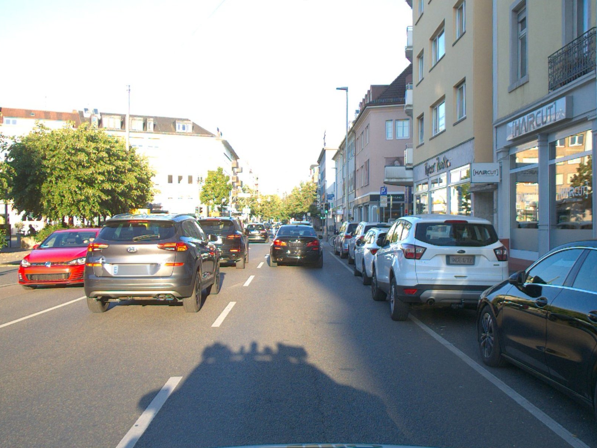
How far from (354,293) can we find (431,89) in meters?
17.7

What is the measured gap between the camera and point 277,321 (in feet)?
31.0

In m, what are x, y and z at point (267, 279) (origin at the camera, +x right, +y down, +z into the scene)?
(-0.85, 1.46, 16.63)

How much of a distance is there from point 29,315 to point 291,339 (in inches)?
205

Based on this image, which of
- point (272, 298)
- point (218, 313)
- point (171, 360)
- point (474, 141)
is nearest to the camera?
point (171, 360)

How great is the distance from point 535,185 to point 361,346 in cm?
1355

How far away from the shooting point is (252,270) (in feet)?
65.5

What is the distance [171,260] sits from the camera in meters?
9.70

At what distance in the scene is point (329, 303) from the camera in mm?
11721

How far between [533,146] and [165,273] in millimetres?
12000

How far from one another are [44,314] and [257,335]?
4415mm

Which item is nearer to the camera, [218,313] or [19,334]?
[19,334]

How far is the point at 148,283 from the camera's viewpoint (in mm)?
9541

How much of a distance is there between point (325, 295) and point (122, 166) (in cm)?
2984

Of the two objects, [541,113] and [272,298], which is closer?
[272,298]

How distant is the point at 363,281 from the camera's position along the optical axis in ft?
53.8

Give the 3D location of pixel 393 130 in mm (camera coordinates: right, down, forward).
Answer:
(8084, -7596, 51474)

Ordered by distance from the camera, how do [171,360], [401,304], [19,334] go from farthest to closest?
[401,304] → [19,334] → [171,360]

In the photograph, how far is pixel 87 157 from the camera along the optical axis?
34.2 meters

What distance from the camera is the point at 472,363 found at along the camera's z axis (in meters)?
6.79

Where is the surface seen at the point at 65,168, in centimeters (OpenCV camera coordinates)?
(-1304, -295, 3374)

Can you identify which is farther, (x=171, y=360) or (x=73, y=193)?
(x=73, y=193)

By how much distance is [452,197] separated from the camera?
84.0 feet
